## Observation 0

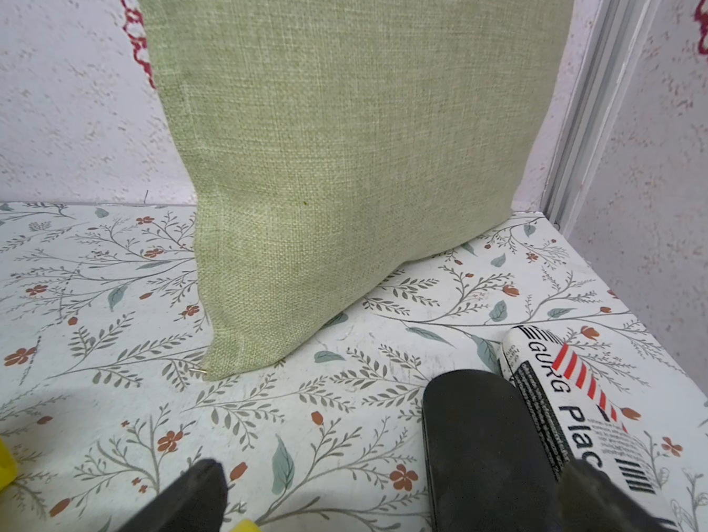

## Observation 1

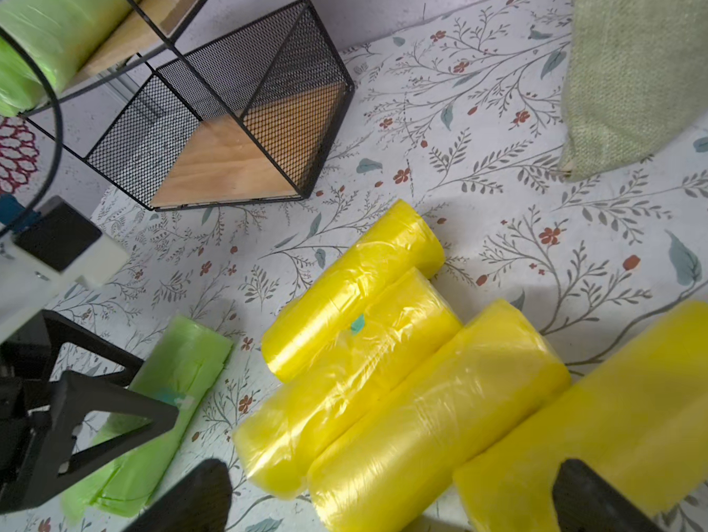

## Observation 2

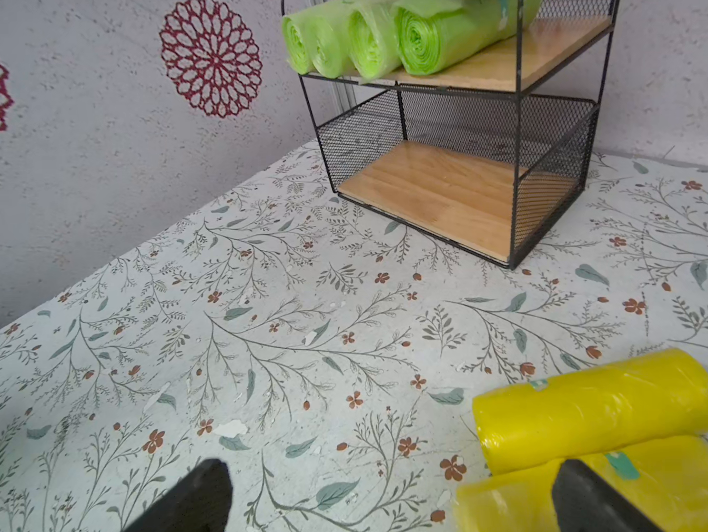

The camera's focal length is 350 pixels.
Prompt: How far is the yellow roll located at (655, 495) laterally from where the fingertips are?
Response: right by 12.8 centimetres

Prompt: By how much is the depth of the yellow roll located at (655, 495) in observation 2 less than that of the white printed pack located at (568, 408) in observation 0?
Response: 3.4 centimetres

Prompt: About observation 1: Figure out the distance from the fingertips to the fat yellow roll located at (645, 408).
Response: about 10.7 centimetres

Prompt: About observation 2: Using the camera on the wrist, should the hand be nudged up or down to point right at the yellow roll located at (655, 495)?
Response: down

